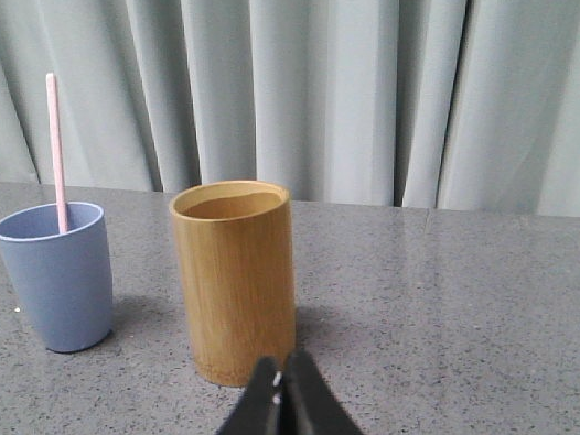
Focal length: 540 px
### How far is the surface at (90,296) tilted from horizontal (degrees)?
Approx. 80 degrees

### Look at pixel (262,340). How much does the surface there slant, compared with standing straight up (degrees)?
Approx. 2 degrees

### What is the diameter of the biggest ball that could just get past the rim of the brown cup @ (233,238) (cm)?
Approx. 7.6 cm

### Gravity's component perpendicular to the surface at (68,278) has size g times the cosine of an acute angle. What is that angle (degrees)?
Approx. 82 degrees

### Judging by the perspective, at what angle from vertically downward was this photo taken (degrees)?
Approx. 68 degrees

